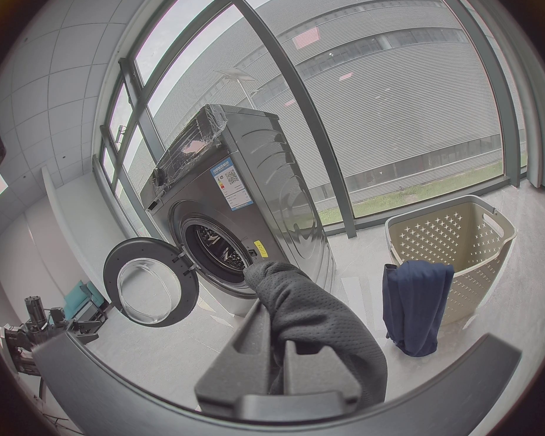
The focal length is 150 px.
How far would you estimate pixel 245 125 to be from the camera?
0.350 metres

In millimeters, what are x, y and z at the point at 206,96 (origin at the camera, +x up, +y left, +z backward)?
(966, 529, -957)

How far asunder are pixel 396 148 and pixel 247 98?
1.041 metres

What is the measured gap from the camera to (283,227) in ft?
1.295

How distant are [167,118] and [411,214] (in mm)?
1997

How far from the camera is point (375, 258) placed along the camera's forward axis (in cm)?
73.1

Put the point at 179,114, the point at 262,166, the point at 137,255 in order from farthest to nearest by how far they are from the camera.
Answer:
the point at 179,114 → the point at 137,255 → the point at 262,166

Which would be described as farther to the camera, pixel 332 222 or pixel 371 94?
pixel 332 222

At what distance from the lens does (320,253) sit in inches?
24.11

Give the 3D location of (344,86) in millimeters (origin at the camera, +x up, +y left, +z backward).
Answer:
(781, -431, -674)

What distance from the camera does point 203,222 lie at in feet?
1.467

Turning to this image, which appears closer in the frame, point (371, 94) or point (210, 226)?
point (210, 226)

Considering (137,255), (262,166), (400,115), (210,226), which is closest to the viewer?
(262,166)

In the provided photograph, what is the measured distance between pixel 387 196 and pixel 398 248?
0.633 metres

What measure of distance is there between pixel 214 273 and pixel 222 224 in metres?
0.330

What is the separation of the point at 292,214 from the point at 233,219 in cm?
17.5

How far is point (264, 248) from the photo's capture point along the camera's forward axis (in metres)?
0.387

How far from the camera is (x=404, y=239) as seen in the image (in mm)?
428

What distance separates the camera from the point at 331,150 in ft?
2.547

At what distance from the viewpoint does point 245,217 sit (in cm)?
36.0

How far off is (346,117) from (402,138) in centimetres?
38.2

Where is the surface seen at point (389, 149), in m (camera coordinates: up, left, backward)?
(0.428, -0.734, -0.761)

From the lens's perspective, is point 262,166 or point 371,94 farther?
point 371,94
